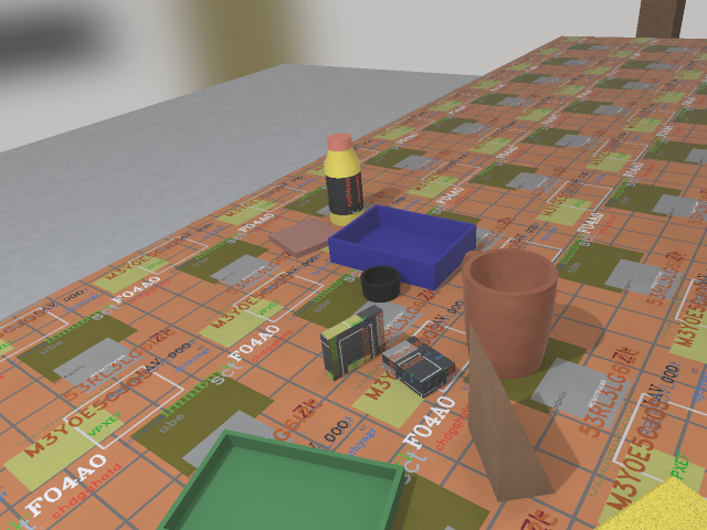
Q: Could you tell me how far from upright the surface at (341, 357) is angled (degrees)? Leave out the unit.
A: 0
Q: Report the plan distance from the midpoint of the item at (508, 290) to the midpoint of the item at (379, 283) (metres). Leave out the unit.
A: 0.15
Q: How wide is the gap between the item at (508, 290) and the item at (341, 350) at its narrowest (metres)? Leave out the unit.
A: 0.07
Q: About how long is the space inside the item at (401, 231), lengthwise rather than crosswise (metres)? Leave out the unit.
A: 0.13
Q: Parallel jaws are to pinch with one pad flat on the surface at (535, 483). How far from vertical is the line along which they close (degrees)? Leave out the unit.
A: 90
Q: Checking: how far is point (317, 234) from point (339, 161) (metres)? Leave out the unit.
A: 0.09
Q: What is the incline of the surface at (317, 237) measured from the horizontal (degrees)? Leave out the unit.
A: 1
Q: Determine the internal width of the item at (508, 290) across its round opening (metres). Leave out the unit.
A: 0.06
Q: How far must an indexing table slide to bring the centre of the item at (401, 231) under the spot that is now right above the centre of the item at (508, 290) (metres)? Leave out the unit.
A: 0.20
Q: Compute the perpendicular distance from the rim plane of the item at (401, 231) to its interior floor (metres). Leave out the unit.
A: 0.03
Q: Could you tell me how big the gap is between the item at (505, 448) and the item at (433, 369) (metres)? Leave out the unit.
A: 0.04
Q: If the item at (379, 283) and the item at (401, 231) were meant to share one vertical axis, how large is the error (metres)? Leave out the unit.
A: 0.08
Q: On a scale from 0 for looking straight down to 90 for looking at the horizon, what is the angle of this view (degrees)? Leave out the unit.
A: 60
